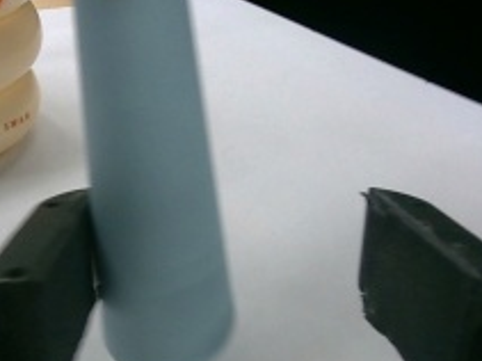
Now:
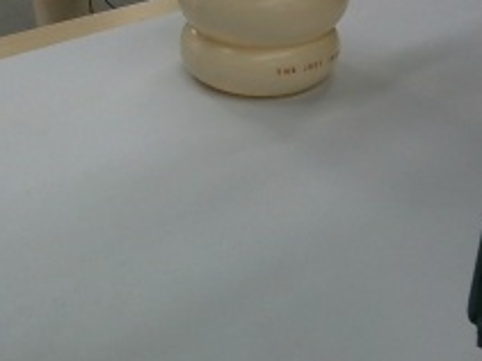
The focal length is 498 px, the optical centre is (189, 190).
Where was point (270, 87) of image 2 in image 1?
out of view
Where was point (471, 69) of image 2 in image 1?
[207, 141]
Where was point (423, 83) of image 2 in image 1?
hidden
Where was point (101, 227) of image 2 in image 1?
out of view
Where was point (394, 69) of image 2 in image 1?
hidden
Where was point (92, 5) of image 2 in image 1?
out of view
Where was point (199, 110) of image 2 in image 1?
out of view
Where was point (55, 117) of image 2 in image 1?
out of view
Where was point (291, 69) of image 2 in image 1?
out of view
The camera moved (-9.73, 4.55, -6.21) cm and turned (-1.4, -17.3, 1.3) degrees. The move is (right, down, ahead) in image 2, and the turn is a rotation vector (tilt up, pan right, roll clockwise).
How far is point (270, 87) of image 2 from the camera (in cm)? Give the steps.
Same point in image 1: out of view, so can't triangulate
Estimated depth: about 29.6 cm
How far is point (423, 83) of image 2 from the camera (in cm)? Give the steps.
Same point in image 1: hidden, so can't triangulate
Estimated depth: about 32.5 cm
